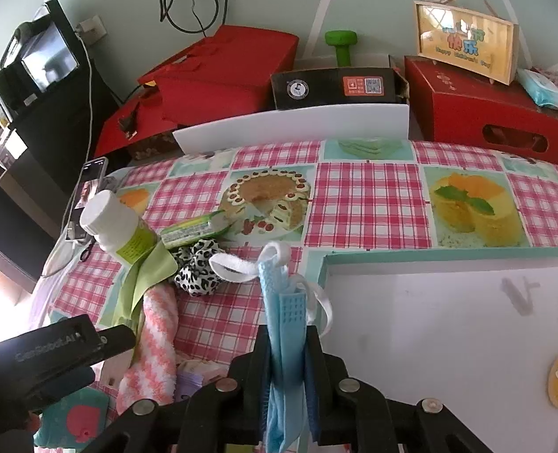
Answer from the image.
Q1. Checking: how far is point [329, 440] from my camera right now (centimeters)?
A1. Roughly 5.7 cm

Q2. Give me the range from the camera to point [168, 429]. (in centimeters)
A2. Roughly 5.6 cm

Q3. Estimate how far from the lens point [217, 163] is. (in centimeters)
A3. Roughly 39.8 cm

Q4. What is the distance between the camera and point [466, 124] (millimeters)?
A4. Roughly 343 mm

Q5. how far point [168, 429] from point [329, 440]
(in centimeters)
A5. Roughly 4.6 cm

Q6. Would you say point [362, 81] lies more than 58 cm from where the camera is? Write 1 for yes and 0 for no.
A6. 0

